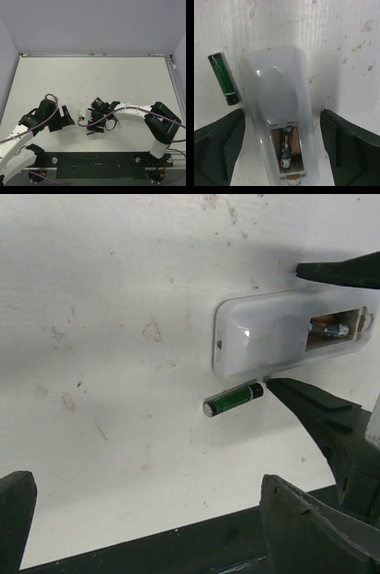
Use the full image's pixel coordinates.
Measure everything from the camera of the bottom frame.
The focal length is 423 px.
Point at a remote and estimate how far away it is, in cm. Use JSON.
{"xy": [256, 335], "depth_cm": 24.3}
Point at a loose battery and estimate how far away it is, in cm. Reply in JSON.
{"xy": [233, 400], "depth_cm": 27.3}
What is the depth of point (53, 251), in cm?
18.7
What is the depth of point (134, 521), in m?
0.288
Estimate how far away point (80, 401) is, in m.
0.227
